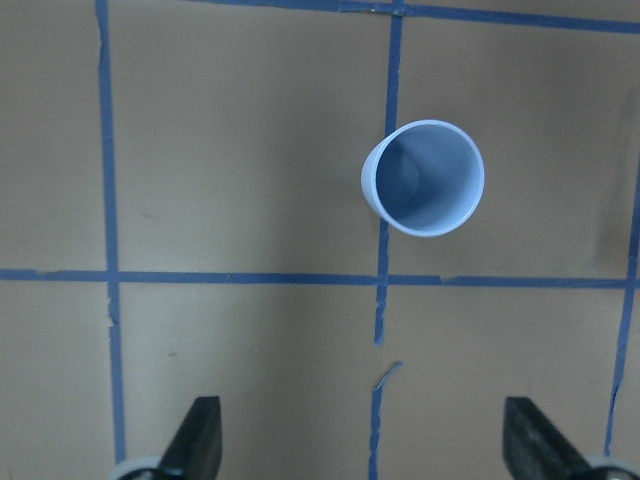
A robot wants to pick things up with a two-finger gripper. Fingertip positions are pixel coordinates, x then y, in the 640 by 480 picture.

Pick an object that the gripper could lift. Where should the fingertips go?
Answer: [[413, 239], [422, 115]]

